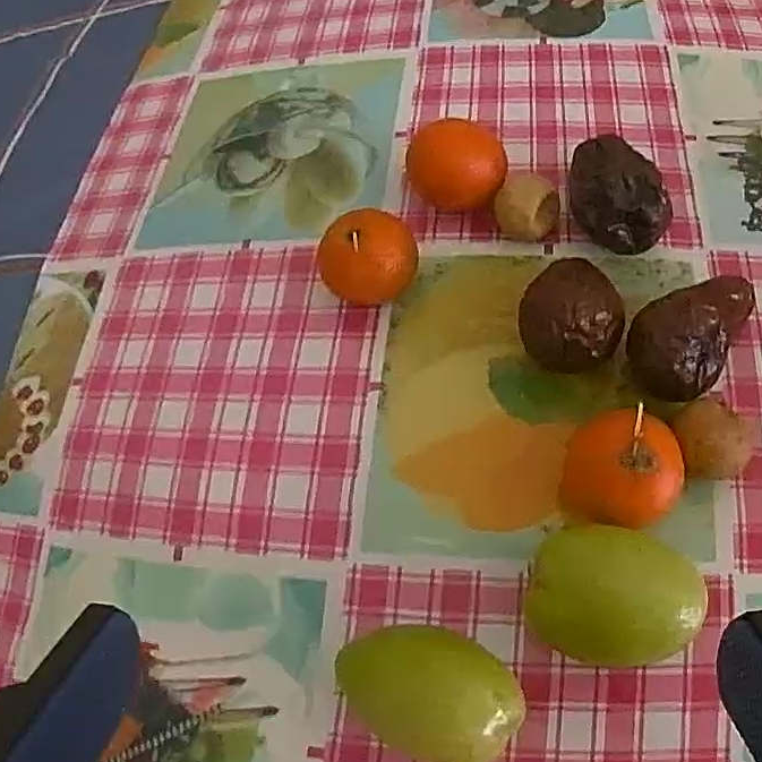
To widen the gap between the small brown fruit @ 716,439 and the orange @ 452,159 by moving only the small brown fruit @ 716,439, should it be shoved left or right in the image?
Answer:
right
Reading the photo right to left like a line of Arabic text, do you come to the small brown fruit @ 716,439 before or after the photo's centre?
Answer:
before
